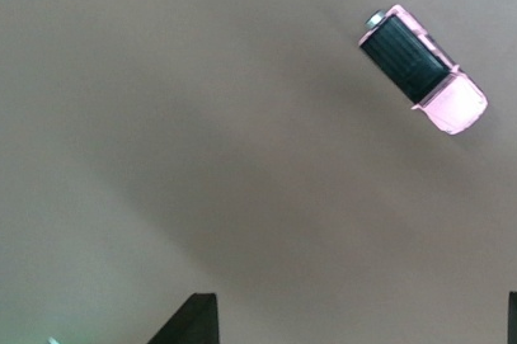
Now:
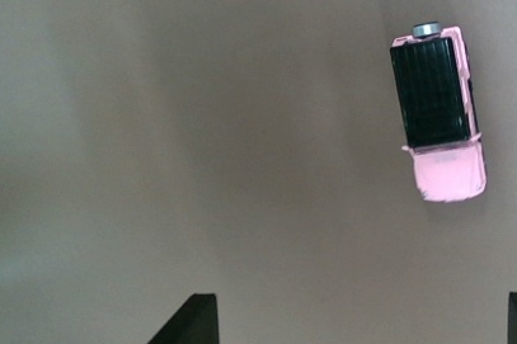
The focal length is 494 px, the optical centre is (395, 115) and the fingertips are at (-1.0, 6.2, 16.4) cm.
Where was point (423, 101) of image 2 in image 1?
[404, 67]
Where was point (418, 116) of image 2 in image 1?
[407, 78]
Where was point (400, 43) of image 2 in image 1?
[364, 39]
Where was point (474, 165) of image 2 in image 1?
[468, 89]
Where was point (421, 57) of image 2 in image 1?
[383, 39]
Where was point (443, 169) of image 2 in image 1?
[450, 105]
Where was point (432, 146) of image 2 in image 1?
[431, 93]
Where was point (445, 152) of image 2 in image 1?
[442, 92]
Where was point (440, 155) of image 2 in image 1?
[440, 96]
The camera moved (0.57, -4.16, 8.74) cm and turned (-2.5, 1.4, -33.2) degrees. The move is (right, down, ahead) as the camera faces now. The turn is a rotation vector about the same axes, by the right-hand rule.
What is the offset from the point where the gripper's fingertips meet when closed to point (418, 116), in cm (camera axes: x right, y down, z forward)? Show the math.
Same point in image 1: (407, 78)
Lens distortion: small
With the camera's turn undone = (407, 78) rotated by (2.5, -1.4, 33.2) degrees = (420, 67)
Shift in y = 67 - 116 = -49 px
Pixels from centre = 67 - 115 = -48 px
Depth = (focal length * move down - pixels from centre * move ahead) / shift = (494 * (-4.16) - (-48) * 8.74) / (-49) = (-2055.04 - (-419.52)) / (-49) = -1635.52 / (-49) = 33.4 cm
Right of the camera = (x - centre x) * depth / focal length = (418 - 395) * 33.4 / 494 = 1.6 cm
Down from the camera = (y - centre y) * depth / focal length = (116 - 115) * 33.4 / 494 = 0.1 cm
Offset = (right, down, depth) - fingertips = (1.6, 0.1, 33.4) - (-1.0, 6.2, 16.4) = (2.6, -6.1, 17.0) cm
Would closing now pinch that exact spot? no
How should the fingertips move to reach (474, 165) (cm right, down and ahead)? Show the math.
Same point in image 1: (468, 89)
Lens distortion: small
With the camera's turn undone = (468, 89) rotated by (2.5, -1.4, 33.2) degrees = (465, 109)
Shift in y = 109 - 165 = -56 px
Pixels from centre = 109 - 115 = -6 px
Depth = (focal length * move down - pixels from centre * move ahead) / shift = (494 * (-4.16) - (-6) * 8.74) / (-56) = (-2055.04 - (-52.44)) / (-56) = -2002.6 / (-56) = 35.8 cm
Right of the camera = (x - centre x) * depth / focal length = (474 - 395) * 35.8 / 494 = 5.7 cm
Down from the camera = (y - centre y) * depth / focal length = (165 - 115) * 35.8 / 494 = 3.6 cm
Offset = (right, down, depth) - fingertips = (5.7, 3.6, 35.8) - (-1.0, 6.2, 16.4) = (6.7, -2.6, 19.4) cm
Would closing now pinch that exact spot? no
